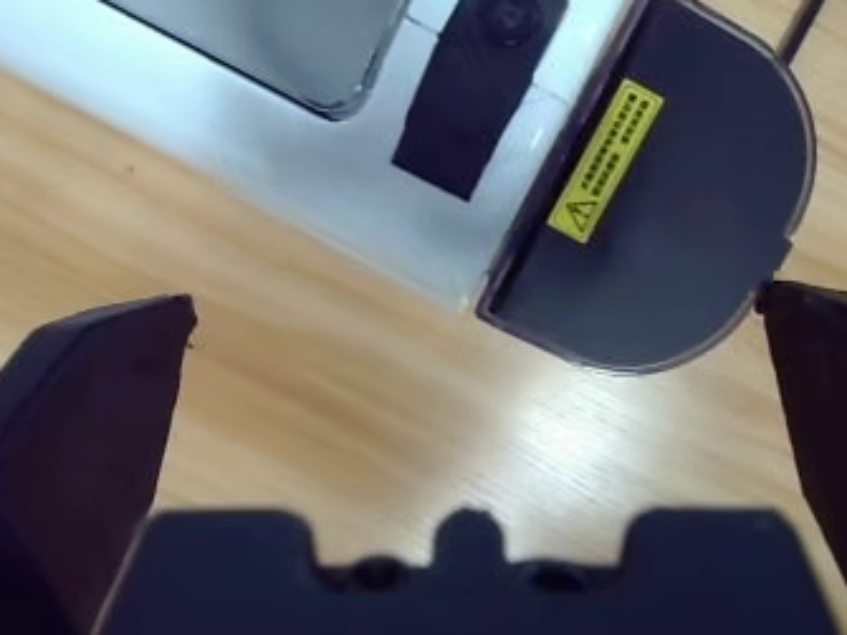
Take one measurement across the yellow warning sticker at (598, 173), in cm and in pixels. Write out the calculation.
True size ≈ 4.5 cm
Opposite edges: (566, 233), (645, 89)
Size in the image = sqrt((645 - 566)^2 + (233 - 89)^2) = 164 px
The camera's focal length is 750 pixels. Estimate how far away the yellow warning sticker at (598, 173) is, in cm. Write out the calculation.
Depth = focal length * true size / size in the image = 750 * 4.5 / 164 = 20.6 cm
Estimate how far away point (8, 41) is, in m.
0.178
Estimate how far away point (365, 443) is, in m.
0.396
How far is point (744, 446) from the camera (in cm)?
39.1
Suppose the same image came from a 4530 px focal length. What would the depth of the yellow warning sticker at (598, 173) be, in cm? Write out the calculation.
Depth = focal length * true size / size in the image = 4530 * 4.5 / 164 = 124.3 cm
